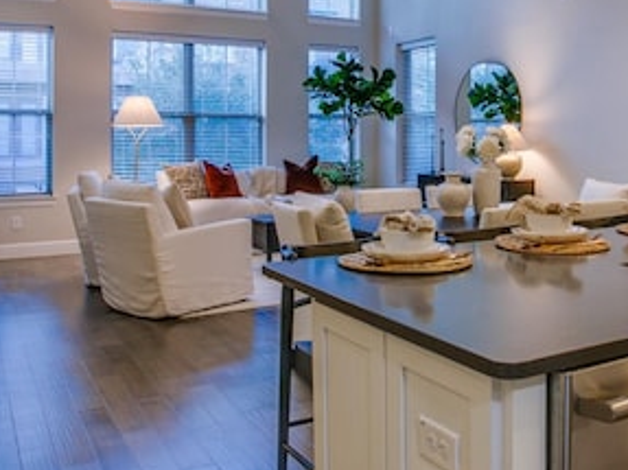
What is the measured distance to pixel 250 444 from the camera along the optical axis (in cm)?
307

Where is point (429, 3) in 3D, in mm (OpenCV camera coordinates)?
(1357, -2718, 8134)

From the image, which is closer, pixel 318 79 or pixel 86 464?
pixel 86 464

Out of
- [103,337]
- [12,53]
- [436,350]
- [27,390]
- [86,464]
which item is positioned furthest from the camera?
[12,53]

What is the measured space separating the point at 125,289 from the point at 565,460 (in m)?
4.35

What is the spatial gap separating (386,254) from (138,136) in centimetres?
676

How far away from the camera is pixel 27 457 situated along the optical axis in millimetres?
3096

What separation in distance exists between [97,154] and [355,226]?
444cm

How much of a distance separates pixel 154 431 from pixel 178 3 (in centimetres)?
620

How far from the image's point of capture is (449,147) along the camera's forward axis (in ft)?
26.2

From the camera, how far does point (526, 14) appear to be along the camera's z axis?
6.49 metres

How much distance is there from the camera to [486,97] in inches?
274

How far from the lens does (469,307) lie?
148cm

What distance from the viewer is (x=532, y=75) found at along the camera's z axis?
6.48 metres

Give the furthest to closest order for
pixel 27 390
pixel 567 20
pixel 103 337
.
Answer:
pixel 567 20
pixel 103 337
pixel 27 390

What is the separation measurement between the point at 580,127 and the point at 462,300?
16.3 ft

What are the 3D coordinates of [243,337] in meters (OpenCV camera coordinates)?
(-0.40, 0.60, 4.61)

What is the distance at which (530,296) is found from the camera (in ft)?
5.16

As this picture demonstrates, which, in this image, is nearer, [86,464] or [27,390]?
[86,464]

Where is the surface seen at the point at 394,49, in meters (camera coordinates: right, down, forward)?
(1.04, -2.39, 9.05)

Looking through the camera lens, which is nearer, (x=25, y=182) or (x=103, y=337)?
(x=103, y=337)

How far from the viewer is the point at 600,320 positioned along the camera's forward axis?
1.36m

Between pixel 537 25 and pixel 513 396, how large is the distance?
5.90 m
